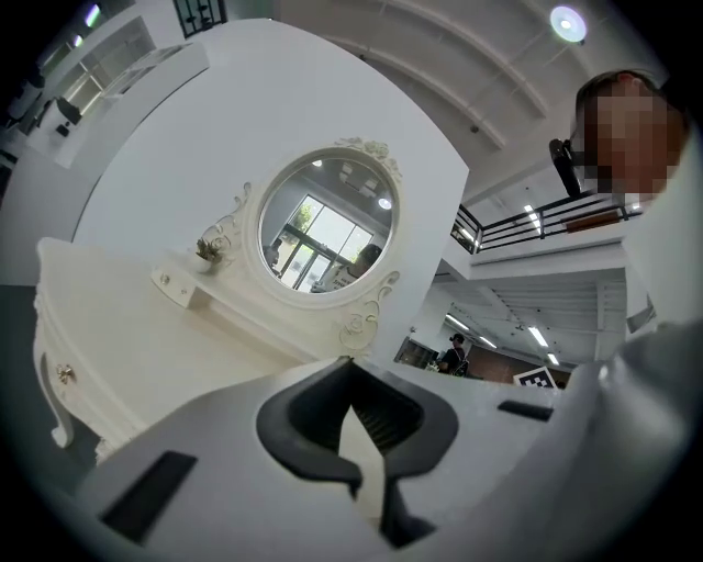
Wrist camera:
point 448,325 range from camera: 3.997 meters
sensor-to-point 403,158 distance: 0.591 meters
point 240,284 depth from viewpoint: 0.454 meters
point 397,273 range from camera: 0.549 meters
